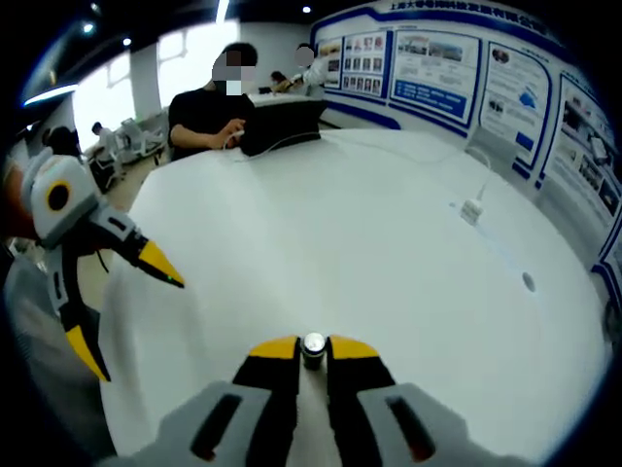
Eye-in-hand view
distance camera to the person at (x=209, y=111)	656 mm.
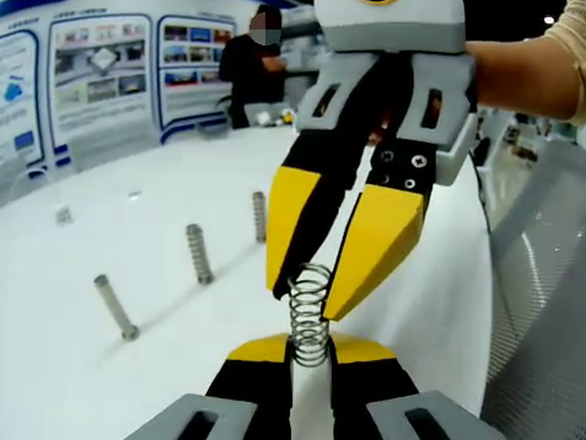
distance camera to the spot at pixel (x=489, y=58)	117 mm.
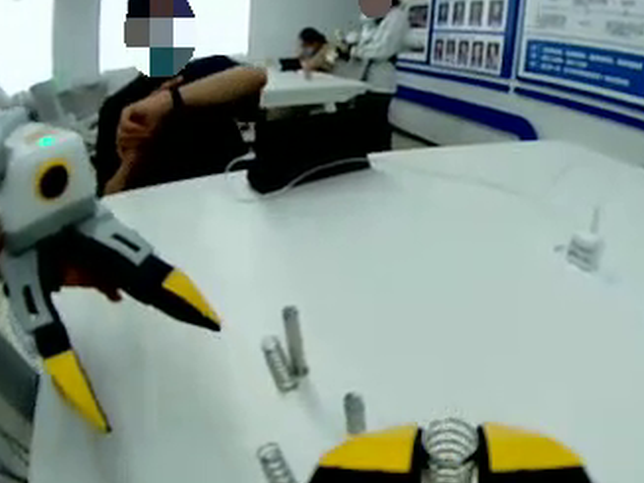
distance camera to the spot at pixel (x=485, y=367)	296 mm.
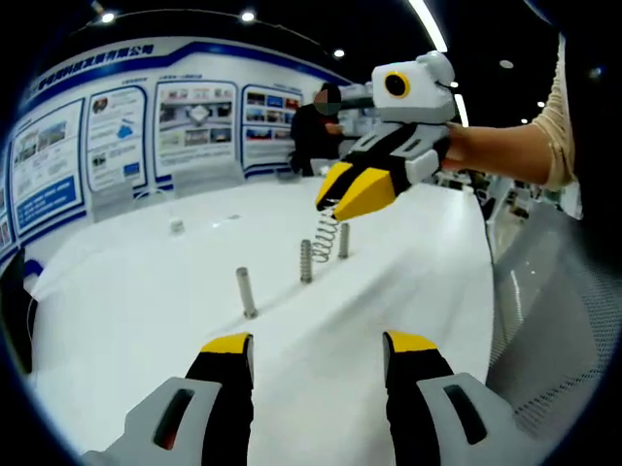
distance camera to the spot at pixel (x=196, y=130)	1661 mm.
